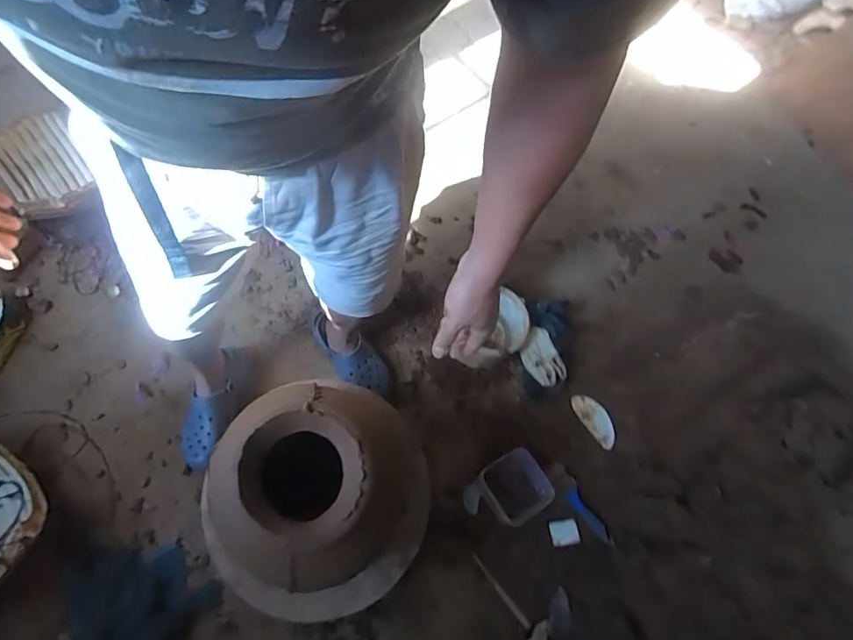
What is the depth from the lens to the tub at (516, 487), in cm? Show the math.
Edges: (497, 459), (535, 516)
Real span across the view: about 15.7 cm
Apparent span = sqrt((535 - 497)^2 + (516 - 459)^2) = 69 px
Focal length: about 500 px
Distance from the camera = focal length * real span / apparent span = 500 * 15.7 / 69 = 113.8 cm
